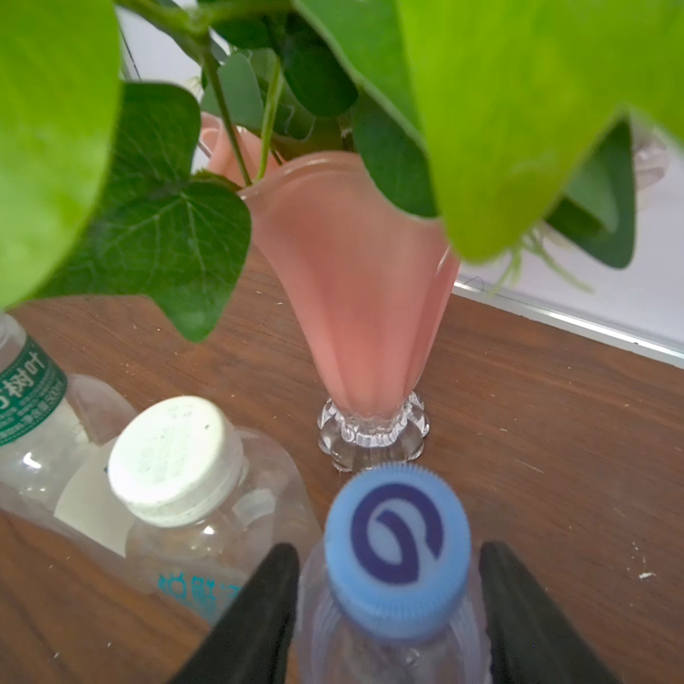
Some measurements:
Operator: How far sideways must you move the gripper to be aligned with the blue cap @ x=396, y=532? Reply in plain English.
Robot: Around 5 mm right.
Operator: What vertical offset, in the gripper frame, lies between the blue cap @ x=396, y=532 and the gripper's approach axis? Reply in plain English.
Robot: Roughly 13 mm up.
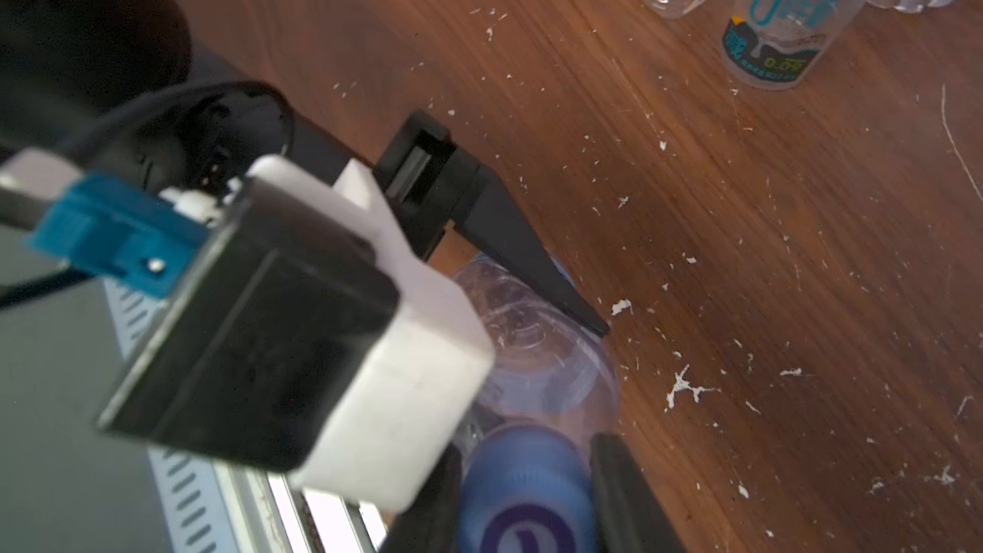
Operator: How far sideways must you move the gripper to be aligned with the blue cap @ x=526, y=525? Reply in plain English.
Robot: Around 3 mm right.
